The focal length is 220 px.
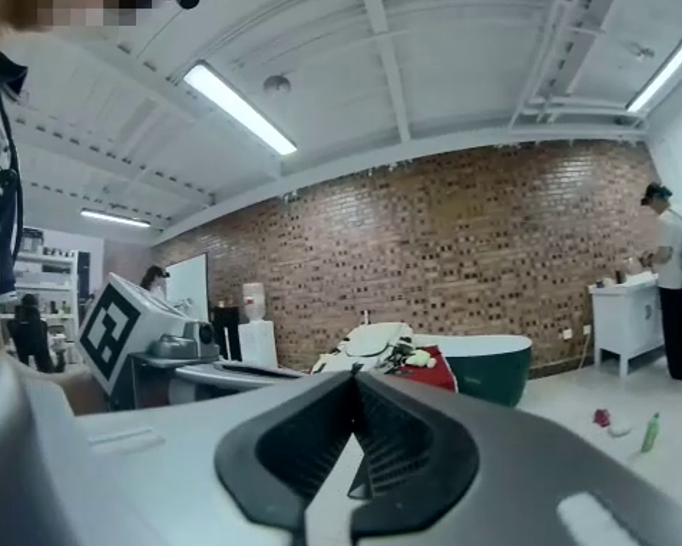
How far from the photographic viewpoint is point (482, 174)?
5.944 ft

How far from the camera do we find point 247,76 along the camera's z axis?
1.32 metres

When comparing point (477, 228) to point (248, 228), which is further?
point (248, 228)

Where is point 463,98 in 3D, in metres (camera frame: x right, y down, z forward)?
(1.216, -1.775, 1.616)

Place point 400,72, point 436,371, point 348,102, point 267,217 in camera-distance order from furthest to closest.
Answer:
point 267,217 > point 348,102 > point 400,72 > point 436,371

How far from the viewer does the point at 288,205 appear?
2624 millimetres

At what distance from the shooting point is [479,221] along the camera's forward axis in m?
1.82

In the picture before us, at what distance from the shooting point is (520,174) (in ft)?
5.44

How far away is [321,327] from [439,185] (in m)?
1.97

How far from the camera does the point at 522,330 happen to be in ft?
5.30

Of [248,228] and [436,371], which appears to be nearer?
[436,371]

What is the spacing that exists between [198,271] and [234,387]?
277.5cm

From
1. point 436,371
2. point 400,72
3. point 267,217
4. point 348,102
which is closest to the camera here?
point 436,371

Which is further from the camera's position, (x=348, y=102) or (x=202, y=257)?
(x=202, y=257)

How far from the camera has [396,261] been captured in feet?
6.92

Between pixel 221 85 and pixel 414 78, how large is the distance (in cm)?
158.7

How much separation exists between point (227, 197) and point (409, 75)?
295.2 centimetres

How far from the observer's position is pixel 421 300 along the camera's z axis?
199.7cm

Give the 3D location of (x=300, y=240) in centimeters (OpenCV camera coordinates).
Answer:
(-48.6, -39.0, 253.4)

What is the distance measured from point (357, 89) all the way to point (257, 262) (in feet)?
7.51

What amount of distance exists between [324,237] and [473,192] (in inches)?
64.85

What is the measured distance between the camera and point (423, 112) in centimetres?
188.5

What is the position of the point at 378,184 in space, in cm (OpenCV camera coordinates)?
(40.5, -96.5, 221.2)
